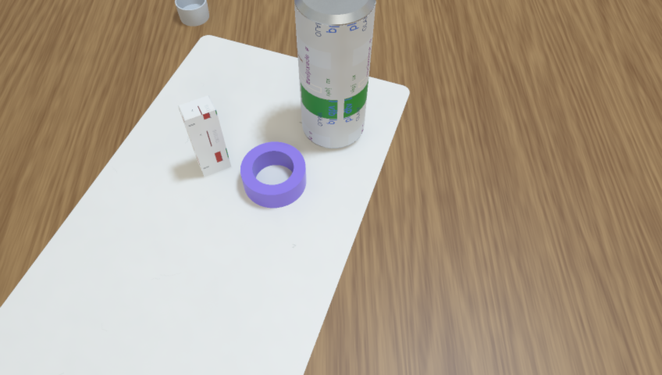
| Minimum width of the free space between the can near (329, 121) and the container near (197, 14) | 16 centimeters |
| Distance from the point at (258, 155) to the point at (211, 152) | 4 centimeters |
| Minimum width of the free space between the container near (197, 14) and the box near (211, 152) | 17 centimeters |
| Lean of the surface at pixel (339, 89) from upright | 0° |
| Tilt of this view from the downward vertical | 33° |
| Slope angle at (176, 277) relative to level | 0° |
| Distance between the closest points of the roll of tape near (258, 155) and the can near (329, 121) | 2 centimeters |
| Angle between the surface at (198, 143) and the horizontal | 90° |
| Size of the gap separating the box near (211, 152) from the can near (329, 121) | 7 centimeters |
